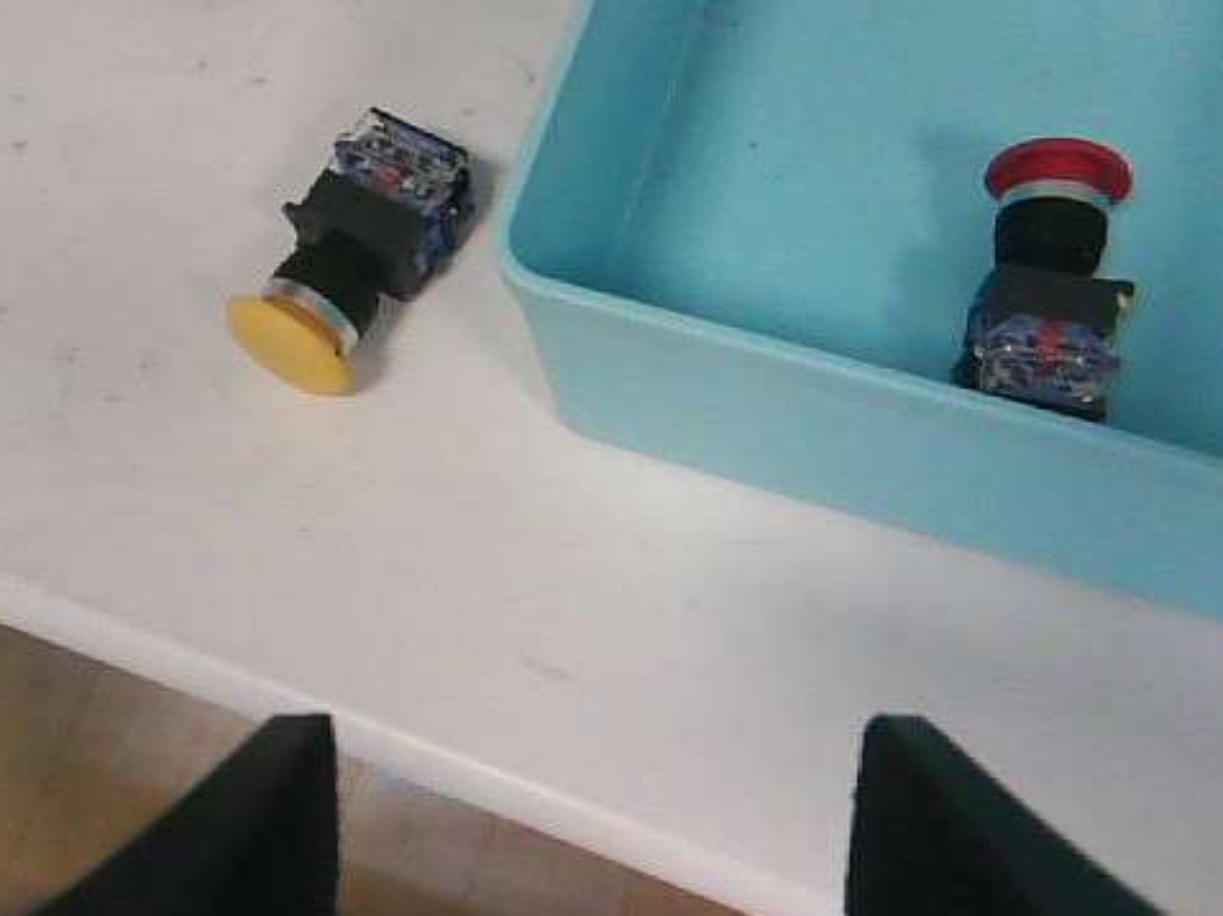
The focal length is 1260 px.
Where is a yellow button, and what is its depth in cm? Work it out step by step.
Position in the image: (280, 333)
Opposite edges: (233, 297), (346, 385)
Span in pixels = sqrt((346 - 233)**2 + (385 - 297)**2) = 143 px
Real span ~ 3.8 cm
Depth = focal length * real span / span in pixels = 1260 * 3.8 / 143 = 33.5 cm
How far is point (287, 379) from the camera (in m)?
0.362
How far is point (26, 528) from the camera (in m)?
0.351
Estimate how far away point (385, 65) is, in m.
0.402
